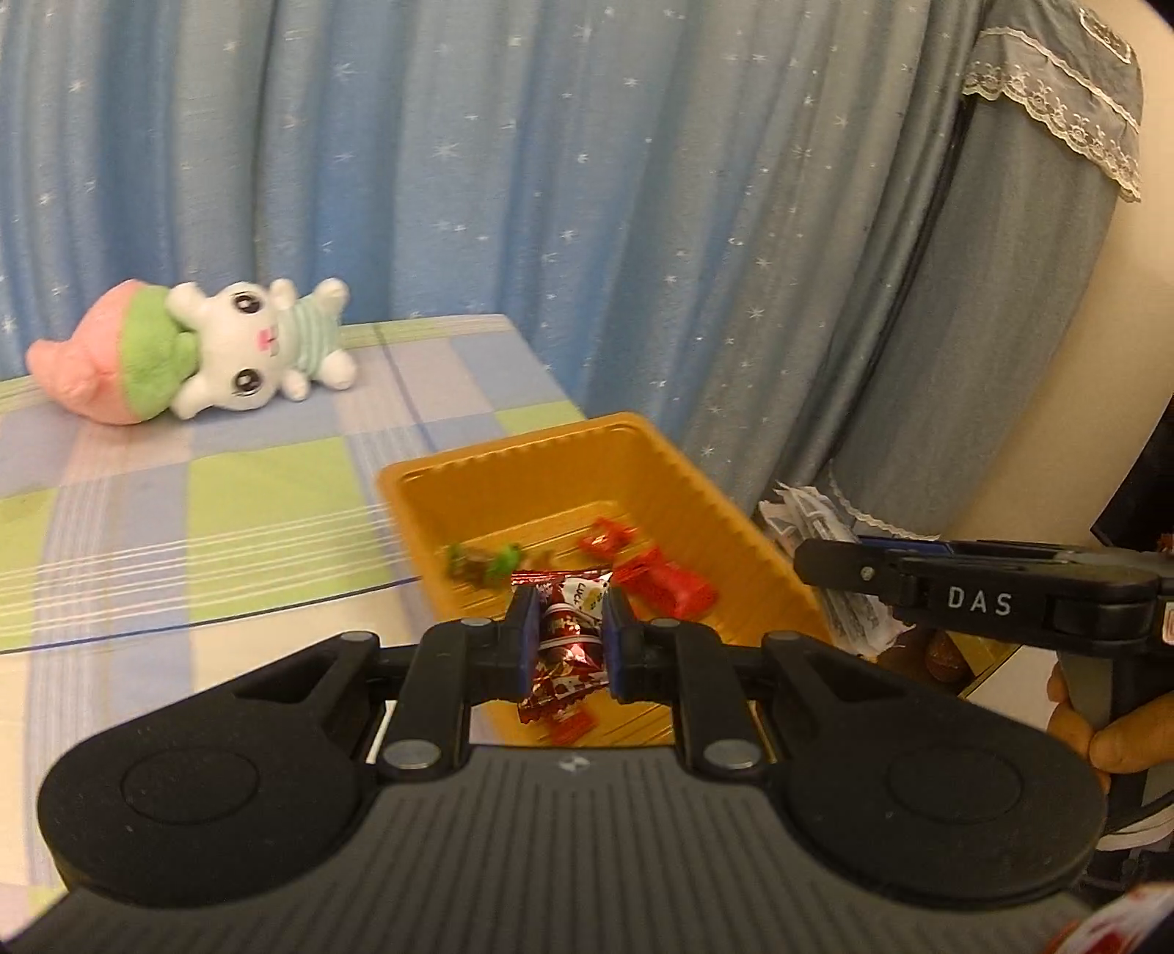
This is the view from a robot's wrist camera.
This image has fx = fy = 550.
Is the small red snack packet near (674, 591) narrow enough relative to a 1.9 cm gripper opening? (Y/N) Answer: N
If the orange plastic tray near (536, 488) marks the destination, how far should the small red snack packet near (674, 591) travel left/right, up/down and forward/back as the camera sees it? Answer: 9.5 cm to the left; 6.5 cm up; 6.0 cm forward
